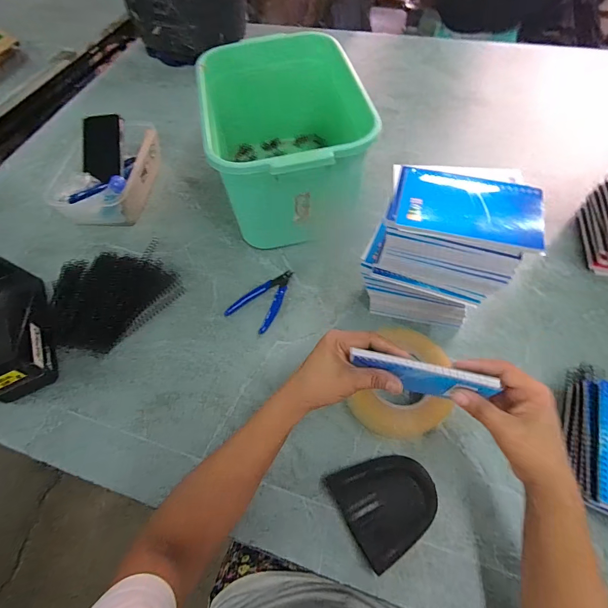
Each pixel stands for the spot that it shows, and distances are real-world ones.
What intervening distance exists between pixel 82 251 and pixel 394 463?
63.1 centimetres

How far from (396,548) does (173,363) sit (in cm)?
37.1

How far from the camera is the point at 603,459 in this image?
0.36 metres

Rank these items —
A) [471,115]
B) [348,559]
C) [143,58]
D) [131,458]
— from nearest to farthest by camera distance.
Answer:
[348,559] < [131,458] < [471,115] < [143,58]

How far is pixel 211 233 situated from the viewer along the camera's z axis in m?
0.63

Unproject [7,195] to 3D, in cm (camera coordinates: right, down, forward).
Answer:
(-68.2, -24.9, 77.4)

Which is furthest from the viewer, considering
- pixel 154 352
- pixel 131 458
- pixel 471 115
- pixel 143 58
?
pixel 143 58

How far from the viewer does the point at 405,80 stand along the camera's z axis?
87.7cm

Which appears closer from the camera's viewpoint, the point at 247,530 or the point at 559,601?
the point at 559,601

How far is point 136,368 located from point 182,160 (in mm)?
494

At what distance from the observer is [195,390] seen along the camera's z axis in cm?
49.2

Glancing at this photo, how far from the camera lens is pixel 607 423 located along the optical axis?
37.8cm

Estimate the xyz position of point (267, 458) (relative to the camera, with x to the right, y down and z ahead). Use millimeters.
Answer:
(-38, 160, 355)

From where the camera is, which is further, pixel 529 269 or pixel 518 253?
pixel 529 269

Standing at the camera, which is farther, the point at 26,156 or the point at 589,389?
the point at 26,156

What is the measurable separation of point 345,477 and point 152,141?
0.71m

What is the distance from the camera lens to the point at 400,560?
0.37 meters

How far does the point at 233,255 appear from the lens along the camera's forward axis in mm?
598

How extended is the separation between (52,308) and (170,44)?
84.5cm

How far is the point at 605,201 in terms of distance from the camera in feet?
1.78

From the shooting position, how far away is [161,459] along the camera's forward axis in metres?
0.45

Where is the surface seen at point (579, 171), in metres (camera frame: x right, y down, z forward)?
(0.508, -0.245, 0.651)

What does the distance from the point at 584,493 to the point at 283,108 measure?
762mm
